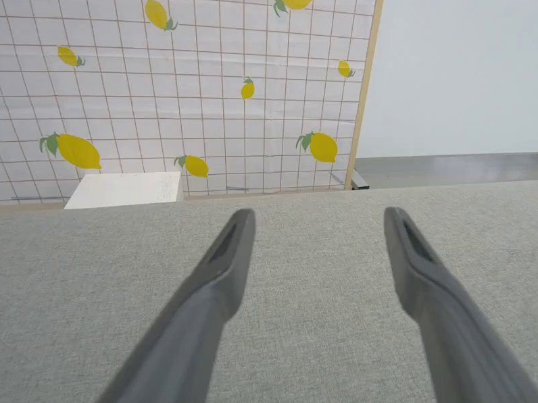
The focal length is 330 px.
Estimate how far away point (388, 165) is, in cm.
124.1
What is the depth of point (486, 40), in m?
1.048
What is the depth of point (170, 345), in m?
0.064
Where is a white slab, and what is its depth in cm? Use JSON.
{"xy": [106, 189], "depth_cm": 75.0}
